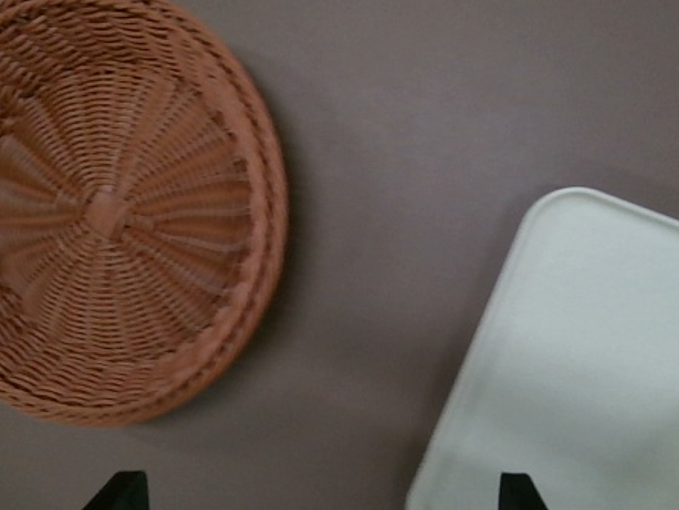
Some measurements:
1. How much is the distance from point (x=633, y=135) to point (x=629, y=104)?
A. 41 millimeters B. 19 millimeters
B.
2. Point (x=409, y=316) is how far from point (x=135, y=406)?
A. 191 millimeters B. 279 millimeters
A.
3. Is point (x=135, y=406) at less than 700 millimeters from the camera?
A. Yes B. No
A.
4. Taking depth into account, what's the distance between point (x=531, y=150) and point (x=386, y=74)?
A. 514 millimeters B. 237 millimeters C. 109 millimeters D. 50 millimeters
C.
